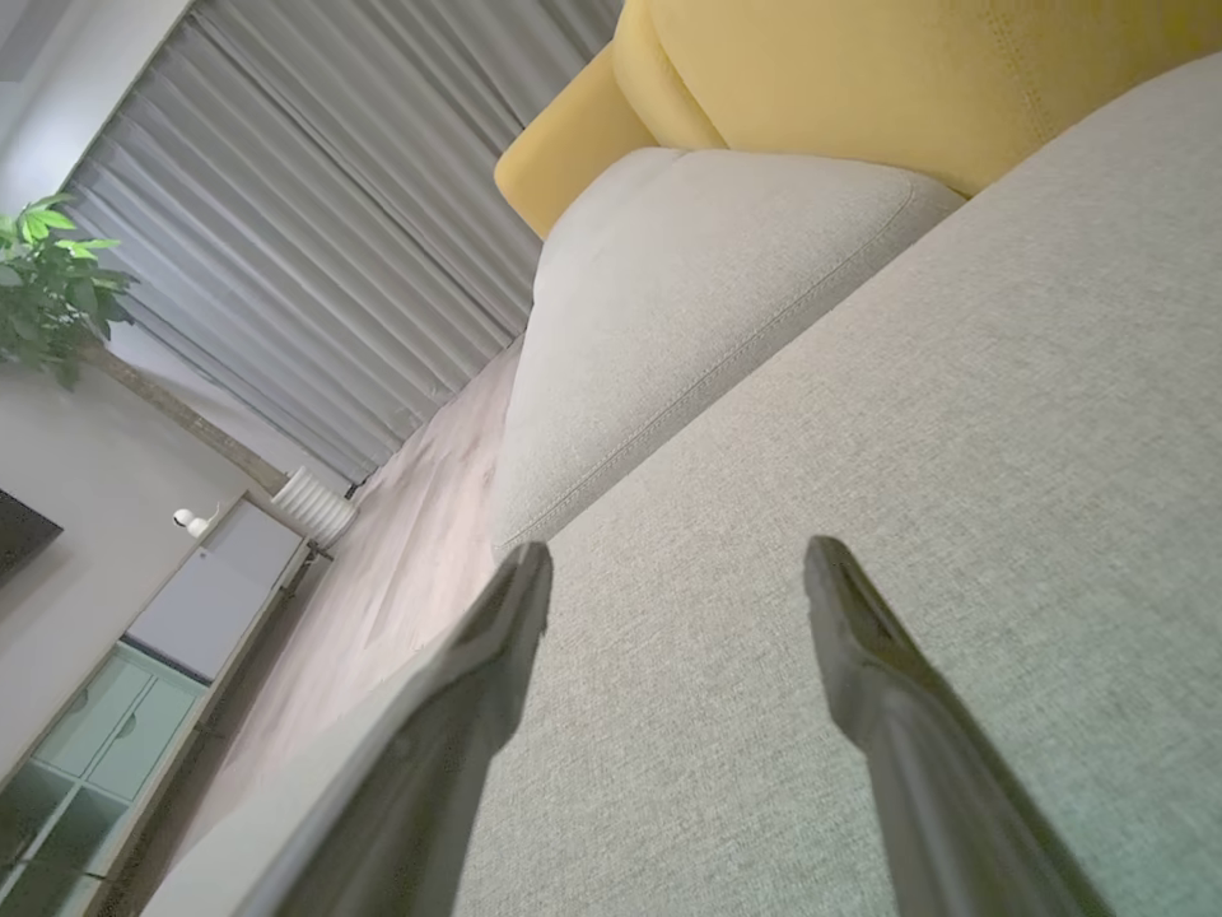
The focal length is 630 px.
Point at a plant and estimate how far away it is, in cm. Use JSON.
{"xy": [19, 288], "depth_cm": 241.8}
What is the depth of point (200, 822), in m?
1.818
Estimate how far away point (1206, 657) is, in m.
0.134
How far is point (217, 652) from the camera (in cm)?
221.8
